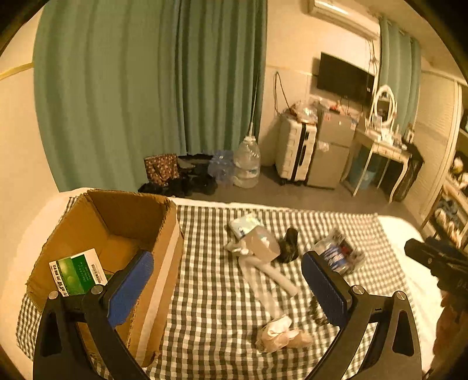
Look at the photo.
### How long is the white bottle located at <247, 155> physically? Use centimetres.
Approximately 46.8 centimeters

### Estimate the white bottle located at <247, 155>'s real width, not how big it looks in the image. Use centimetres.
Approximately 22.8 centimeters

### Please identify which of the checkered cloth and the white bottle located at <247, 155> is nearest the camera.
The checkered cloth

